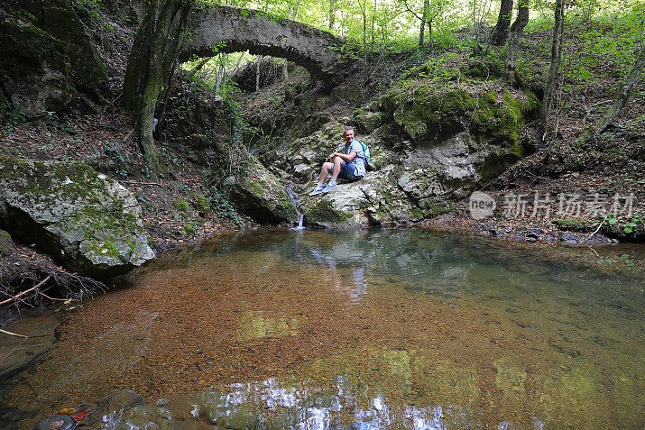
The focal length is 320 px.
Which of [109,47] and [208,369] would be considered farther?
[109,47]

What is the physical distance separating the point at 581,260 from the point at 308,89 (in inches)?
451

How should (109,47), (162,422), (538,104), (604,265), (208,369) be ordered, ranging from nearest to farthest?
(162,422)
(208,369)
(604,265)
(109,47)
(538,104)

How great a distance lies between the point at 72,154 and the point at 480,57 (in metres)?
11.5

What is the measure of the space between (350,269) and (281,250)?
152 centimetres

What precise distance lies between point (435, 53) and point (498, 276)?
10151mm

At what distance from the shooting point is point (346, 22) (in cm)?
1252

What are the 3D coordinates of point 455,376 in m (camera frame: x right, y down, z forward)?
(0.83, 1.02, 2.10)

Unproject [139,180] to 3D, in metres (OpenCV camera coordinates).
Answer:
(-3.62, -0.68, 6.13)

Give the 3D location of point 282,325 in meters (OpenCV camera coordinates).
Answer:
(-0.34, 0.93, 2.72)

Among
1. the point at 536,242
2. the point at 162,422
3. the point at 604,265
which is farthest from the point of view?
the point at 536,242

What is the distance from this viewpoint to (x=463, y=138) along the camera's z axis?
900cm

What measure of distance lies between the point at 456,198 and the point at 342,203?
3232 mm

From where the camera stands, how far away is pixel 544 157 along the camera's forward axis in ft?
27.0

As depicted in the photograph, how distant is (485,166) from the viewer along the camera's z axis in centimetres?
899

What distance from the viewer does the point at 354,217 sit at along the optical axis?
8.22m

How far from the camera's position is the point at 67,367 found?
6.60ft

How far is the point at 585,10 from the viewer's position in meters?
8.26

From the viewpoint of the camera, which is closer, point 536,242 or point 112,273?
point 112,273

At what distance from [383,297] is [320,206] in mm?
5053

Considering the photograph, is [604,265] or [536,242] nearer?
[604,265]

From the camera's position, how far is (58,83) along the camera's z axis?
221 inches

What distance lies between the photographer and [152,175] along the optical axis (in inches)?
252
